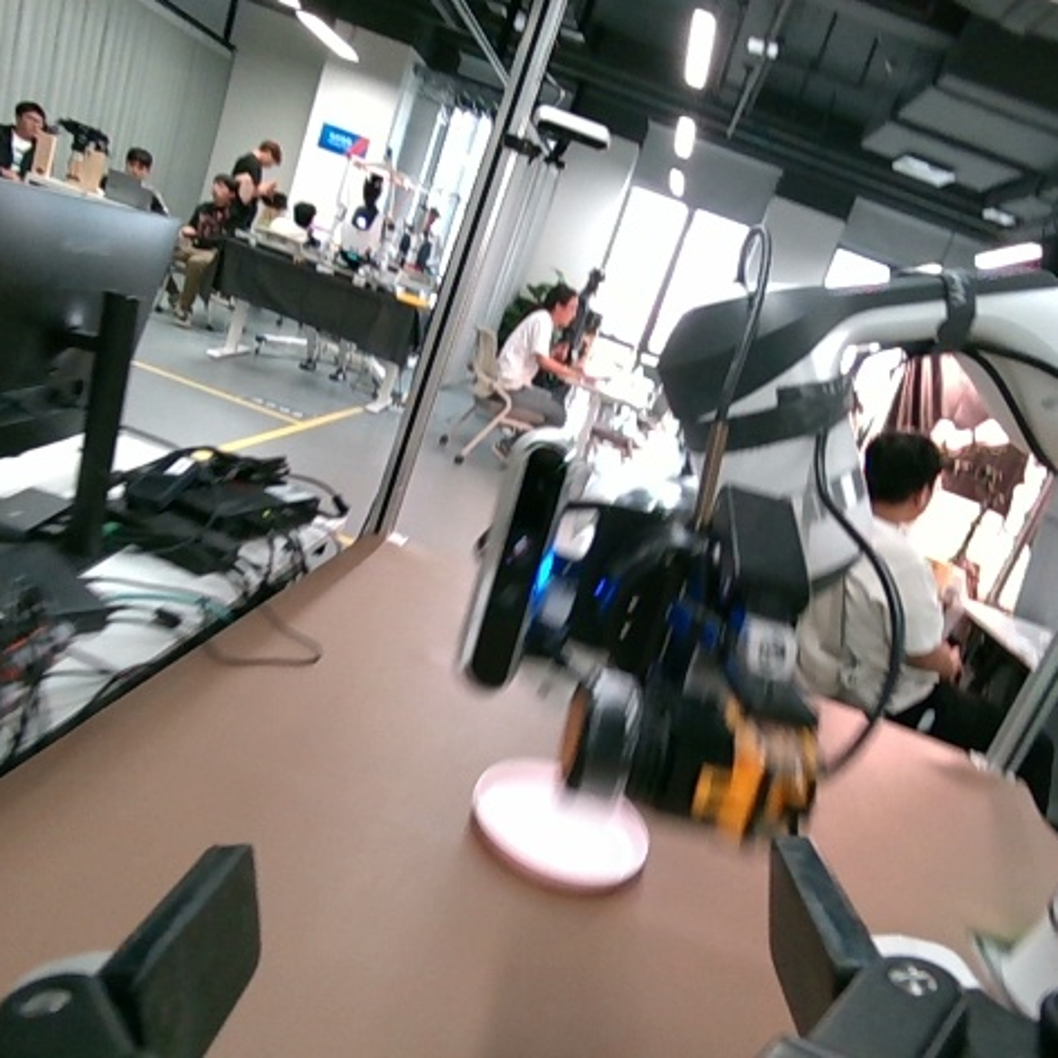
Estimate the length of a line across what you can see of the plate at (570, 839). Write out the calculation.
Real size: about 18.4 cm
Opposite edges: (476, 784), (641, 871)
Apparent size = sqrt((641 - 476)^2 + (871 - 784)^2) = 187 px
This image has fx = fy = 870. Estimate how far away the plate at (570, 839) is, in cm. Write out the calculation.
Distance = focal length * real size / apparent size = 870 * 18.4 / 187 = 85.6 cm
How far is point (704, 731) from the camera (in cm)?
37.6
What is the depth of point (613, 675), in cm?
40.7
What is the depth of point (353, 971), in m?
0.625
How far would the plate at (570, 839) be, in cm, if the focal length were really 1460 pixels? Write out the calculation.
Distance = focal length * real size / apparent size = 1460 * 18.4 / 187 = 143.7 cm
